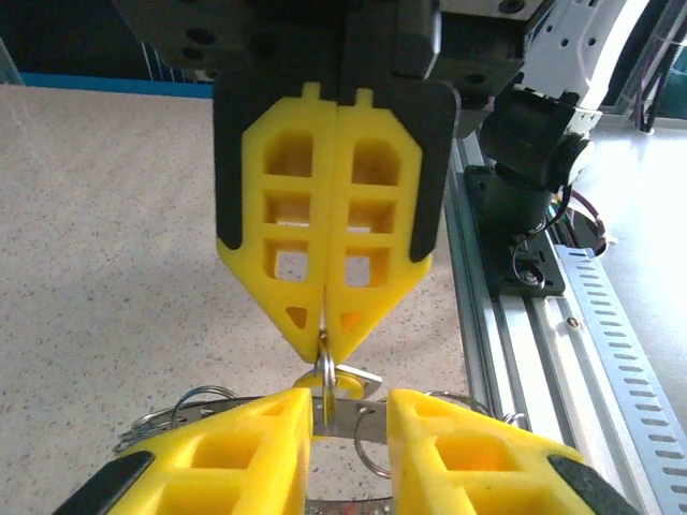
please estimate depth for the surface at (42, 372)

That's 31.1 centimetres.

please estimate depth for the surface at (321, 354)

That's 10.3 centimetres.

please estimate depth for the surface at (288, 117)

That's 8.8 centimetres.

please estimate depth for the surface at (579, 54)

That's 30.7 centimetres.

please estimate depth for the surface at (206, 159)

That's 51.9 centimetres.

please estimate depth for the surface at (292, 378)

That's 31.7 centimetres.

